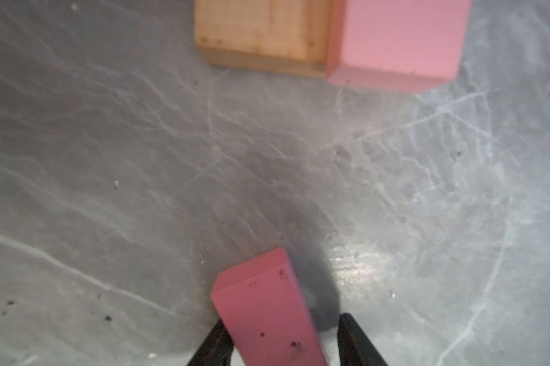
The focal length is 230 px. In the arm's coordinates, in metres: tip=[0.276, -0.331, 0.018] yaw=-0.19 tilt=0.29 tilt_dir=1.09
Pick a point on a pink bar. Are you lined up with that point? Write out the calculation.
Pink bar: pixel (257, 298)
Spot straight below the gripper: (284, 329)
Offset right in the picture: about -0.010 m
Offset up in the picture: about 0.020 m
Picture right, in the arm's axes = (cos(yaw), sin(yaw)) = (cos(-0.19), sin(-0.19)) = (0.982, -0.189)
Picture up, in the arm's axes = (-sin(yaw), cos(yaw)) = (0.189, 0.982)
Move = offset right * picture right + offset up * picture up = -0.010 * (0.982, -0.189) + 0.020 * (0.189, 0.982) = (-0.006, 0.022) m
New position = tip + move = (0.276, -0.331) + (-0.006, 0.022) = (0.270, -0.309) m
Length of the move = sqrt((-0.006)^2 + 0.022^2) = 0.023 m
Lined up (within 0.02 m)? 0.023 >= 0.02, so no
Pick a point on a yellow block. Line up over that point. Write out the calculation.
Yellow block: pixel (271, 35)
Spot straight below the gripper: (284, 329)
Offset right in the picture: about -0.003 m
Offset up in the picture: about 0.097 m
Picture right, in the arm's axes = (cos(yaw), sin(yaw)) = (cos(-0.19), sin(-0.19)) = (0.982, -0.189)
Picture up, in the arm's axes = (-sin(yaw), cos(yaw)) = (0.189, 0.982)
Move = offset right * picture right + offset up * picture up = -0.003 * (0.982, -0.189) + 0.097 * (0.189, 0.982) = (0.015, 0.096) m
New position = tip + move = (0.276, -0.331) + (0.015, 0.096) = (0.291, -0.235) m
Length of the move = sqrt(0.015^2 + 0.096^2) = 0.097 m
Lined up before the move (within 0.02 m)? 0.097 >= 0.02, so no
